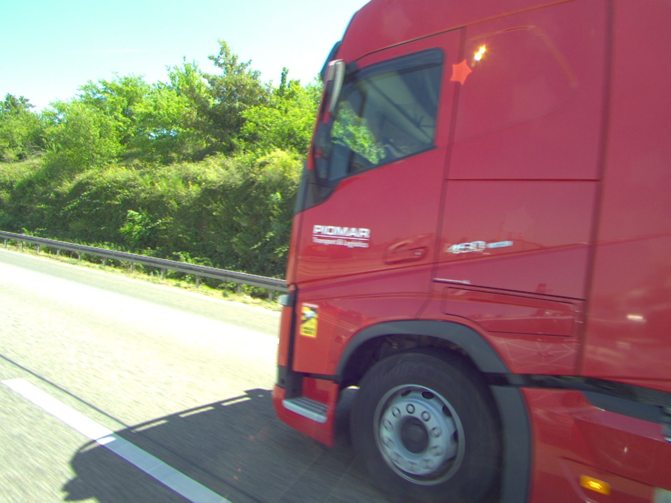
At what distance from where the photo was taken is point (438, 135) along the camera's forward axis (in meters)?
2.29

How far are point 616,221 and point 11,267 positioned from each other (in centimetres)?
1683

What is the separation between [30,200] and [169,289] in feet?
71.9

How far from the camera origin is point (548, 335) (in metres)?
2.14

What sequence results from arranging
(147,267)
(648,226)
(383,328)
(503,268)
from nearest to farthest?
(648,226)
(503,268)
(383,328)
(147,267)

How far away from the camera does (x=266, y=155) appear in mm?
18712

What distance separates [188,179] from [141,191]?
3.16 meters

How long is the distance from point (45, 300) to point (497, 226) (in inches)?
358

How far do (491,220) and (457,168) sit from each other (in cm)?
40

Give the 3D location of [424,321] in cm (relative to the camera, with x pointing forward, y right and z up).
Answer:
(255, 55, -42)

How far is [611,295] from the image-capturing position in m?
2.00

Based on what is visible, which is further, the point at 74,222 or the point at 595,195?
the point at 74,222

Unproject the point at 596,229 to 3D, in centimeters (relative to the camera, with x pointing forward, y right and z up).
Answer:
(207, 134, 11)

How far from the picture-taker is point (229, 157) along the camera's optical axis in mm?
24398

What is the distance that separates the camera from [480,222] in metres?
2.40

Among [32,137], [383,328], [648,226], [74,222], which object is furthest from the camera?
[32,137]

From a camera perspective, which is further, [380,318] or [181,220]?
[181,220]

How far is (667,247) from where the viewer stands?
6.25 ft

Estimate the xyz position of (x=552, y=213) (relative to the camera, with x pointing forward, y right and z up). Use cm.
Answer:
(218, 116, 20)

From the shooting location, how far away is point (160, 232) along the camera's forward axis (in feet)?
65.3

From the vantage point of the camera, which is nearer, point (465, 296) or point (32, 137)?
point (465, 296)

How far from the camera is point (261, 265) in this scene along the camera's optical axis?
621 inches

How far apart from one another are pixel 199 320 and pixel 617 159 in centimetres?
820
